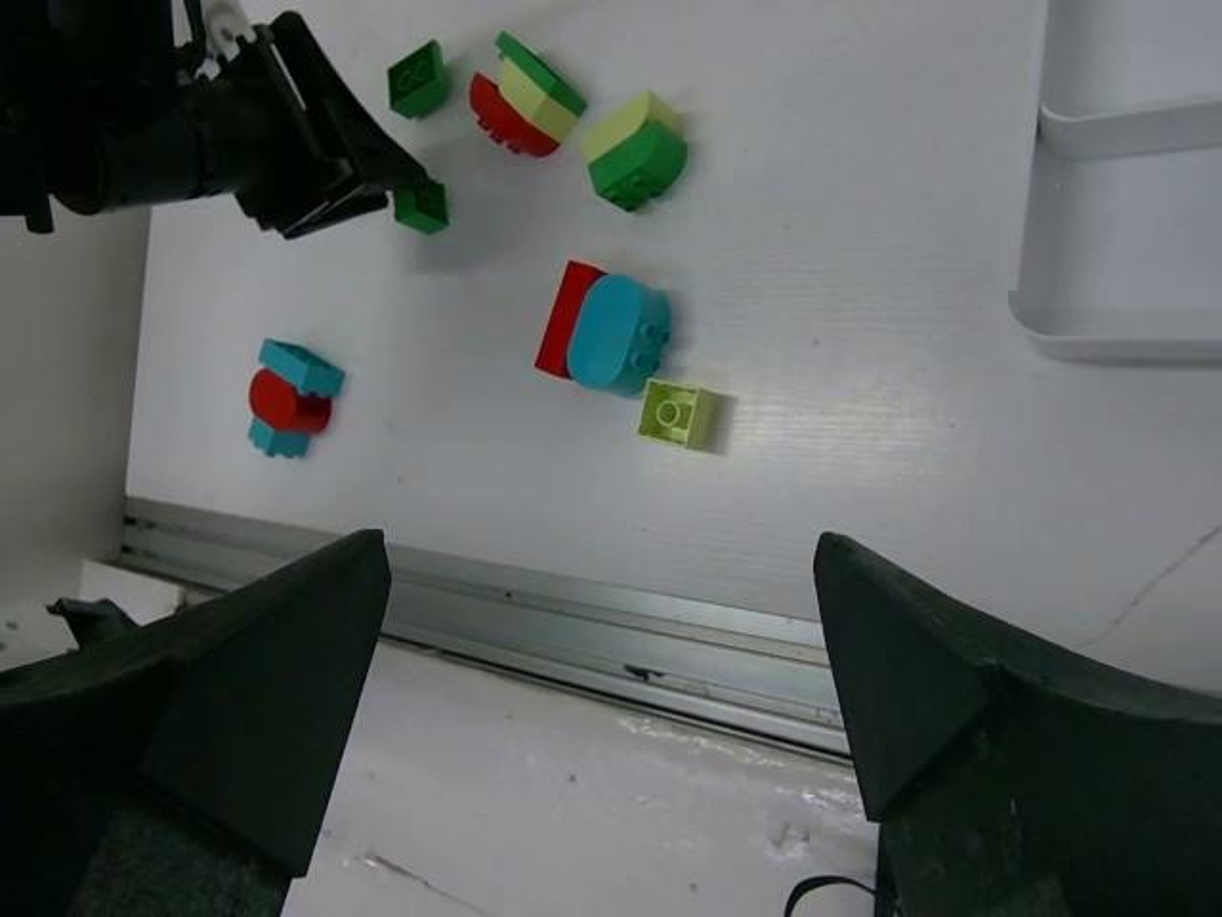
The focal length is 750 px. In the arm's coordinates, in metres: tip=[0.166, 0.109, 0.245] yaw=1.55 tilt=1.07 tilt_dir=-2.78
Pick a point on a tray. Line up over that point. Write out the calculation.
Tray: pixel (1121, 239)
Going straight down, the gripper lands at: (902, 531)
Error right in the picture ≈ 0.090 m
Error up in the picture ≈ 0.119 m
Picture right, in the arm's axes = (cos(yaw), sin(yaw)) = (cos(1.55), sin(1.55)) = (0.021, 1.000)
Picture up, in the arm's axes = (-sin(yaw), cos(yaw)) = (-1.000, 0.021)
Move = error right * picture right + error up * picture up = 0.090 * (0.021, 1.000) + 0.119 * (-1.000, 0.021) = (-0.117, 0.092) m
Goal = tip + move = (0.166, 0.109) + (-0.117, 0.092) = (0.049, 0.201) m
Distance to move = sqrt((-0.117)^2 + 0.092^2) = 0.149 m
Lined up to begin with (within 0.02 m)? 0.149 >= 0.02, so no
